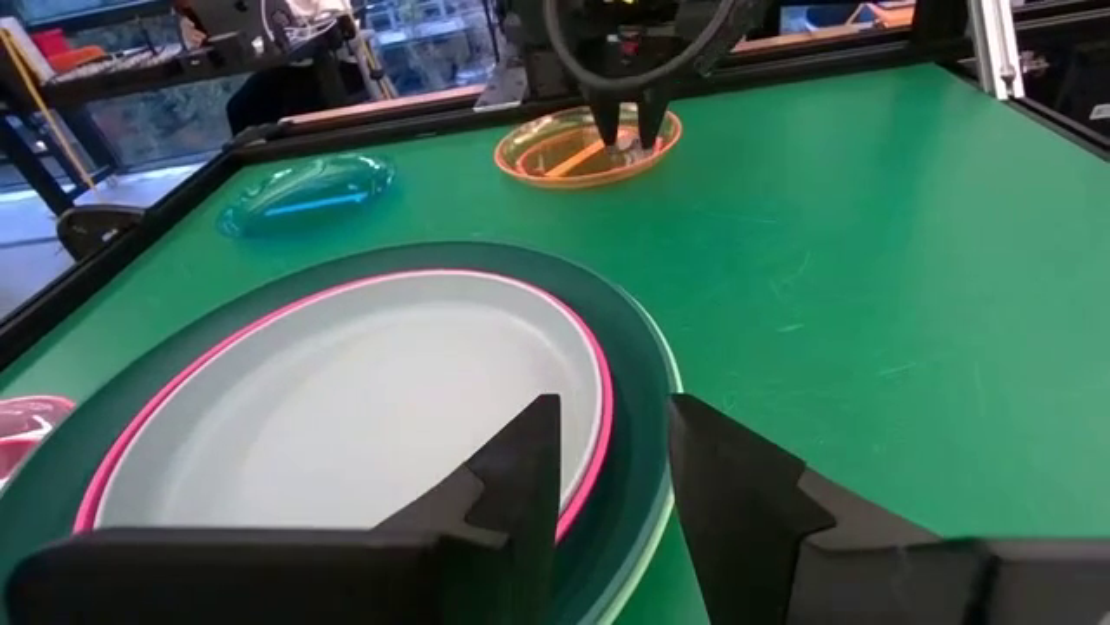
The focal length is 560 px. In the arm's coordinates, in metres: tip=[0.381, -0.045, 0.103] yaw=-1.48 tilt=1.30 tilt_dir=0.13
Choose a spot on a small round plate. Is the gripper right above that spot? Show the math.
Small round plate: pixel (552, 155)
Spot straight below the gripper: below the picture
Gap right in the picture ≈ -0.031 m
Gap up in the picture ≈ 0.412 m
Picture right, in the arm's axes = (cos(yaw), sin(yaw)) = (cos(-1.48), sin(-1.48)) = (0.091, -0.996)
Picture up, in the arm's axes = (-sin(yaw), cos(yaw)) = (0.996, 0.091)
Move = gap right × picture right + gap up × picture up = -0.031 × (0.091, -0.996) + 0.412 × (0.996, 0.091) = (0.408, 0.068) m
Goal = tip + move = (0.381, -0.045) + (0.408, 0.068) = (0.789, 0.023) m
Length of the move = √(0.408² + 0.068²) = 0.414 m
Lined up (within 0.02 m)? 0.414 ≥ 0.02, so no
